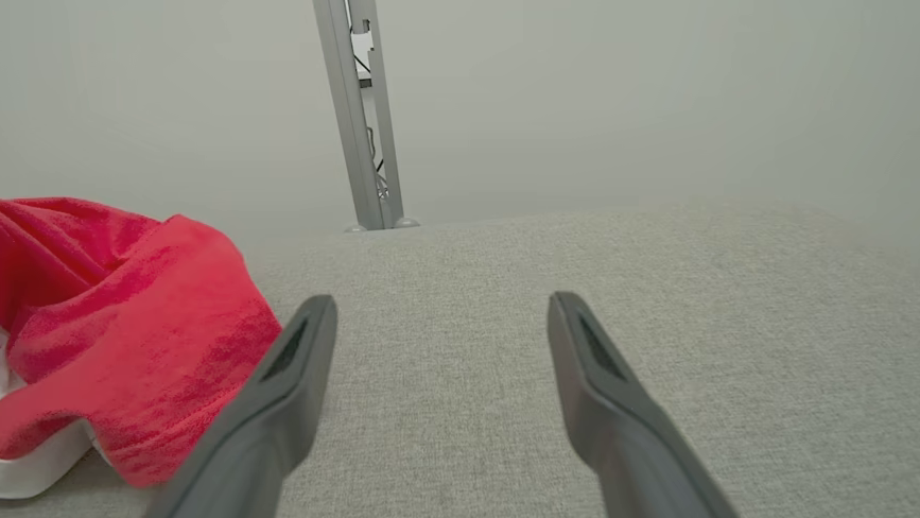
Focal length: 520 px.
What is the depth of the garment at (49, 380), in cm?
24.6
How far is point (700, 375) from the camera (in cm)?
24.6
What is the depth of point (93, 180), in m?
0.704
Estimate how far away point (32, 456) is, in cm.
20.6
